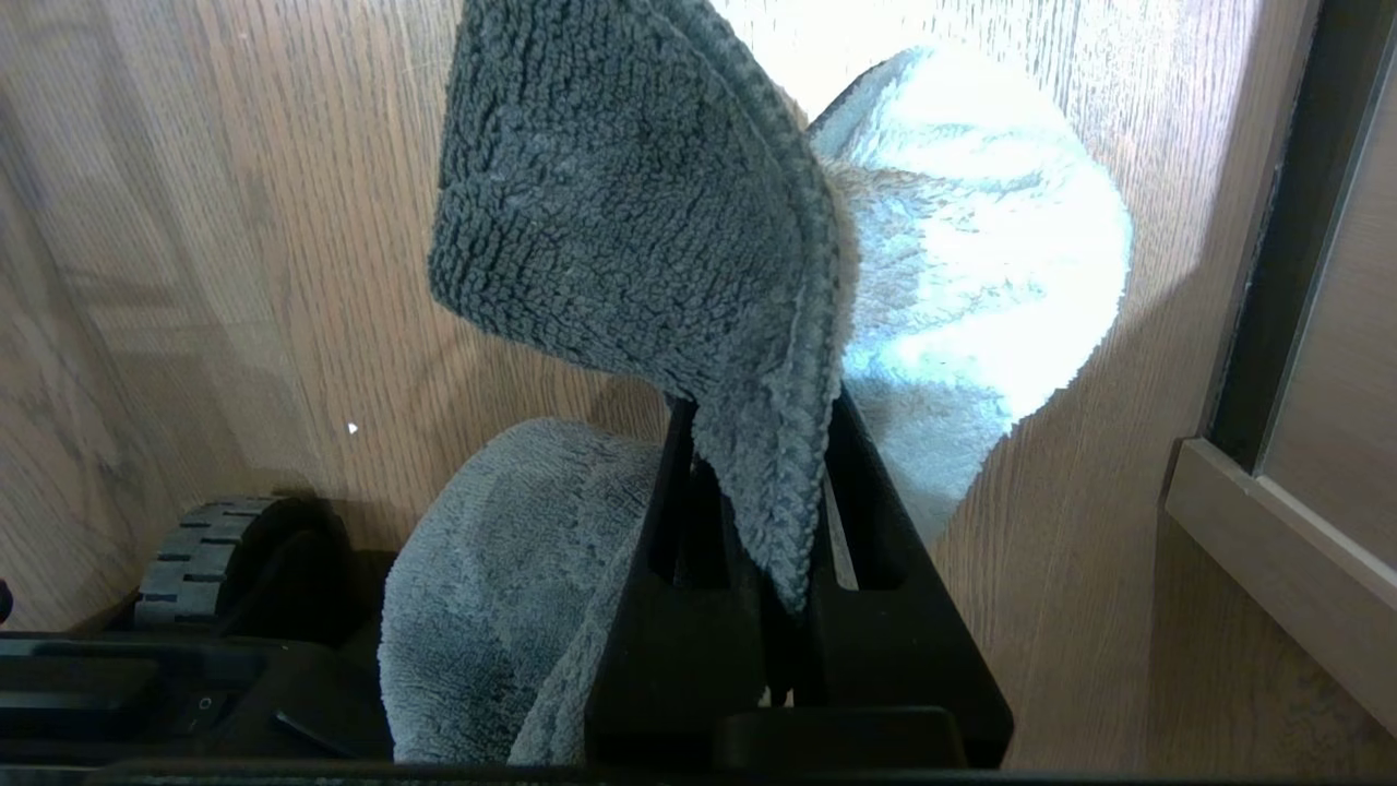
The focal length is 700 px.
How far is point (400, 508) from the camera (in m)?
0.557
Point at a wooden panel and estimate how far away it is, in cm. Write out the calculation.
Position in the image: (1288, 546)
Endpoints: (1267, 612), (1344, 534)
Size in the image = sqrt((1344 - 1267)^2 + (612 - 534)^2) = 110 px
Physical size ≈ 6.6 cm
Distance = focal length * physical size / size in the image = 700 * 6.6 / 110 = 42.0 cm
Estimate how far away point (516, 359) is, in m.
0.498
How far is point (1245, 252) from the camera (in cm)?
44.6
